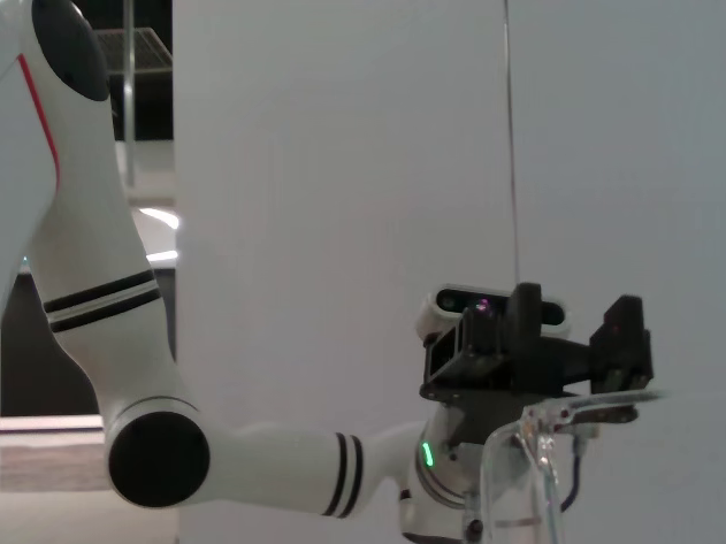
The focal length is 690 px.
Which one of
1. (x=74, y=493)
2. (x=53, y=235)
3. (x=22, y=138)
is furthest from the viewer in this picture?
(x=74, y=493)

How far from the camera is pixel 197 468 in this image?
43.8cm

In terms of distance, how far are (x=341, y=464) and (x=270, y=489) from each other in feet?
0.17

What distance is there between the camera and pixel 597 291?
29.12 inches

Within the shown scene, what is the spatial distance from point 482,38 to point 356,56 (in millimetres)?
139

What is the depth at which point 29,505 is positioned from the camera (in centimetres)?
301.7

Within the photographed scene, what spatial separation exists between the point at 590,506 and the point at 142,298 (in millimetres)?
488

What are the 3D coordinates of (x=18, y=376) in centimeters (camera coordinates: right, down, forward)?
(-187.2, 57.1, 385.3)

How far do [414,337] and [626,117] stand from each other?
32.7 centimetres

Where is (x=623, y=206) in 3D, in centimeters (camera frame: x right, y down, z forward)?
(27.7, -7.0, 74.5)

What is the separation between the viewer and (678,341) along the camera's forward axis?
733 millimetres

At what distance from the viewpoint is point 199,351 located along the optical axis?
747 mm

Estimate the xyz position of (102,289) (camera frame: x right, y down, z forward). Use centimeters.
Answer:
(-15.5, 1.0, 42.2)

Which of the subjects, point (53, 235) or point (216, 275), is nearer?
point (53, 235)

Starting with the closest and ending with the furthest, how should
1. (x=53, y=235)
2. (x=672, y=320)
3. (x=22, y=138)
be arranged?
1. (x=22, y=138)
2. (x=53, y=235)
3. (x=672, y=320)

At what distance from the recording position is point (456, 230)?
749mm

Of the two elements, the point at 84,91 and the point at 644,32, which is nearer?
the point at 84,91

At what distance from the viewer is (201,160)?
2.510ft

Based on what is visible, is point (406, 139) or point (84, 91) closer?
point (84, 91)

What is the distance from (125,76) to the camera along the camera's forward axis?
317.7cm

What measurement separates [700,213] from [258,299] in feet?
1.57

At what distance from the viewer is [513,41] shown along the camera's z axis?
76.0 centimetres

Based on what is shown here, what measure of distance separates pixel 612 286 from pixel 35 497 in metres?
3.06
